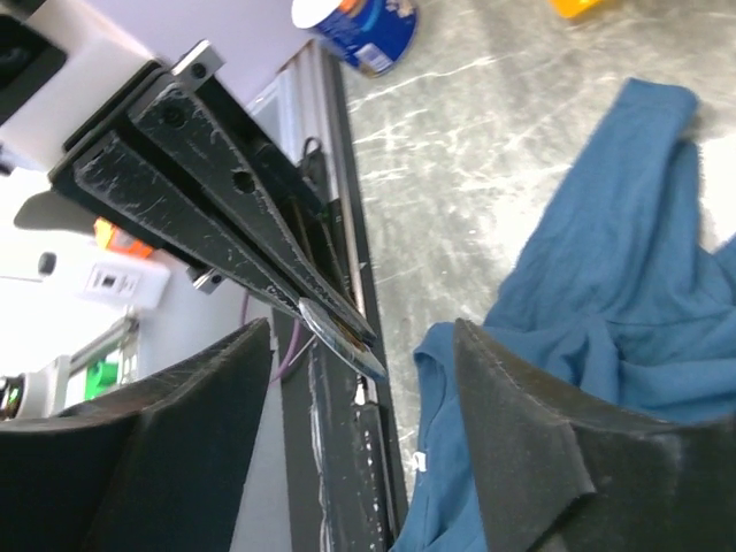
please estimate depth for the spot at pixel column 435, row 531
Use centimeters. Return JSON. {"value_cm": 34.8}
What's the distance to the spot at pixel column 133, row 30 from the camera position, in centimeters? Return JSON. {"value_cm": 60.5}
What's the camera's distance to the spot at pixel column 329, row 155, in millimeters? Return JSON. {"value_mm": 561}
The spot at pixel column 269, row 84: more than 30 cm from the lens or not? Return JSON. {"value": true}
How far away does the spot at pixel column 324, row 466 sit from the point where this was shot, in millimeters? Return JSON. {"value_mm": 448}
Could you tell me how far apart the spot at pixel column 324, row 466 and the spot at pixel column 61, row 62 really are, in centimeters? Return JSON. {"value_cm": 40.0}
